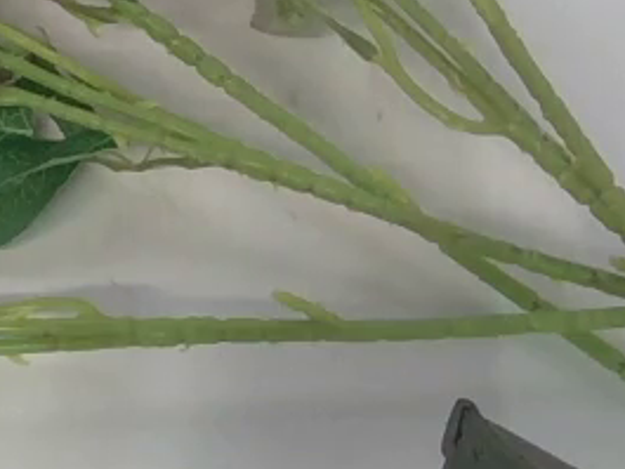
The depth of the spot at (x=204, y=119) is 10.7 inches.
The depth of the spot at (x=512, y=88) is 10.8 inches.
The 3D distance between the spot at (x=472, y=69) and the spot at (x=109, y=152) comes to 3.8 inches.
The distance from the camera to the spot at (x=135, y=177) is 10.4 inches.
Relative to the spot at (x=119, y=385), the spot at (x=472, y=69) is further back by 1.7 inches.
